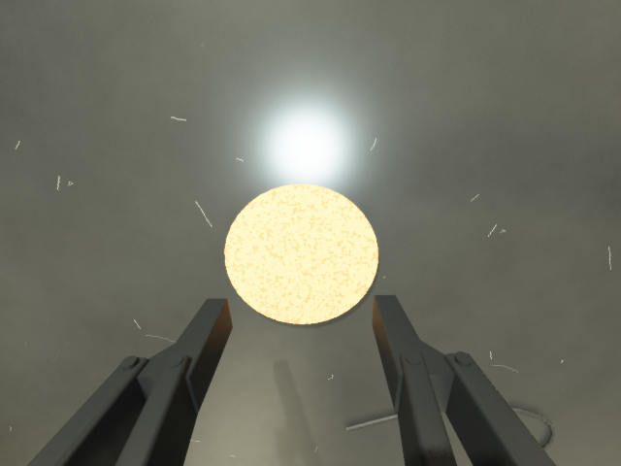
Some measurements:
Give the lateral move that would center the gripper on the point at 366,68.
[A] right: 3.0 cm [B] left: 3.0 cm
A
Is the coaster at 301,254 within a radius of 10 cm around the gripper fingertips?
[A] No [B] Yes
B
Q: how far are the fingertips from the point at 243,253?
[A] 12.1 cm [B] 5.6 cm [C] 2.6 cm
B
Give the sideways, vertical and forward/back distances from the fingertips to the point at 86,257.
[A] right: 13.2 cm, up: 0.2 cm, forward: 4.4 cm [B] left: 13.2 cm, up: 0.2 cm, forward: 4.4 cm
B
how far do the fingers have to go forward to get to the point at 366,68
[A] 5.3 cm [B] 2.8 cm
A
